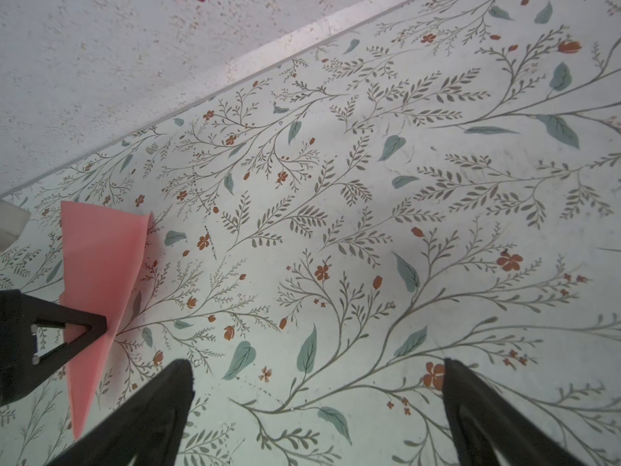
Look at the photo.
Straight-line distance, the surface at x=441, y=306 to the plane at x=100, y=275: 12.6 inches.
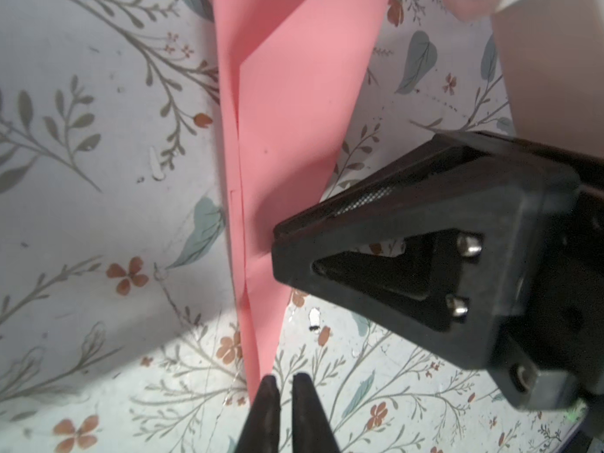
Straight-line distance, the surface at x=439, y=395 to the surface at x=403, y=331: 5.0 inches.
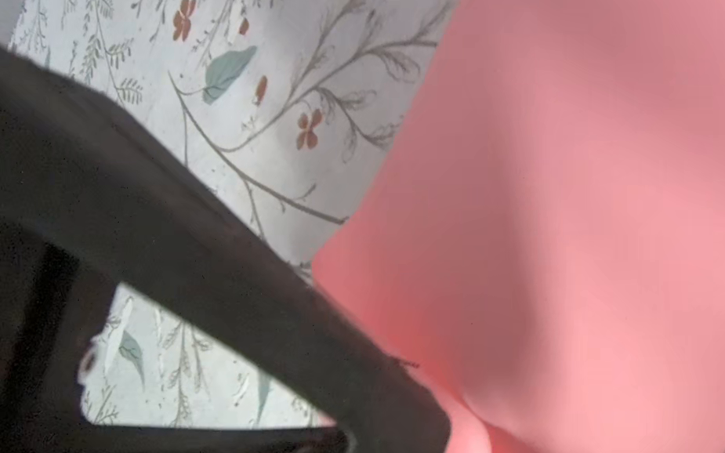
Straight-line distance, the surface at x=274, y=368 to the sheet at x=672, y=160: 2.8 inches.
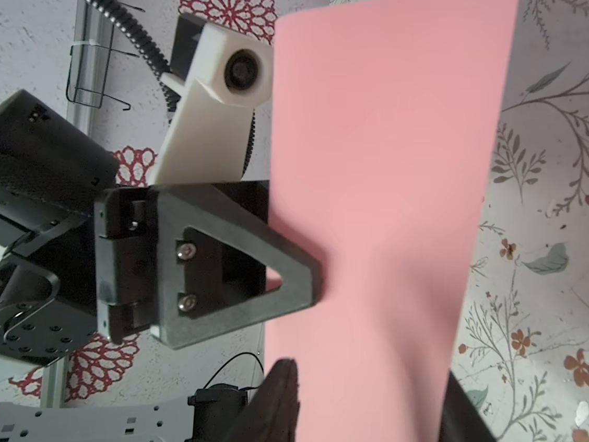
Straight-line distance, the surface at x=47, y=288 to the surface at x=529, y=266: 11.6 inches.
